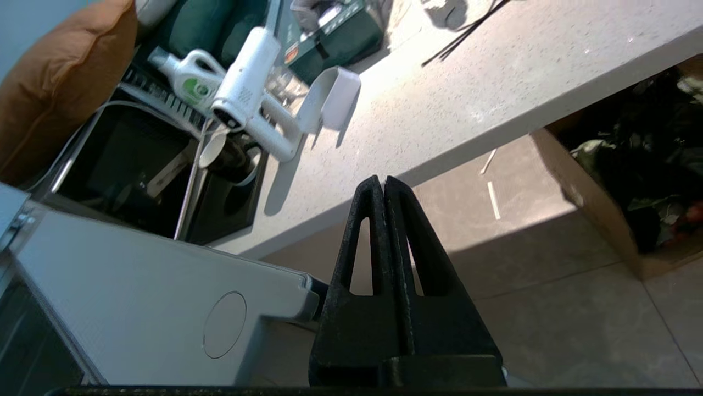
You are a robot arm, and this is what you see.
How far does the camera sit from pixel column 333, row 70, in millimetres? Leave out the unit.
708
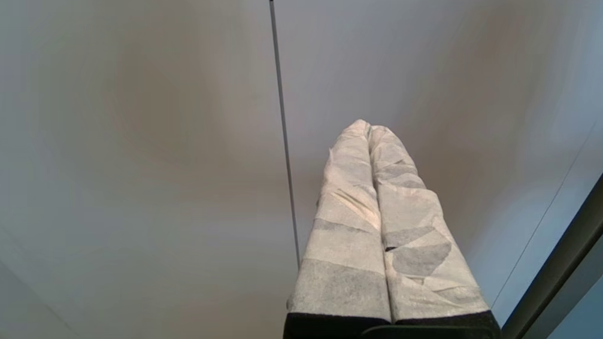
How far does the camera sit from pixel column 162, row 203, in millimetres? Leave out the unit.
617
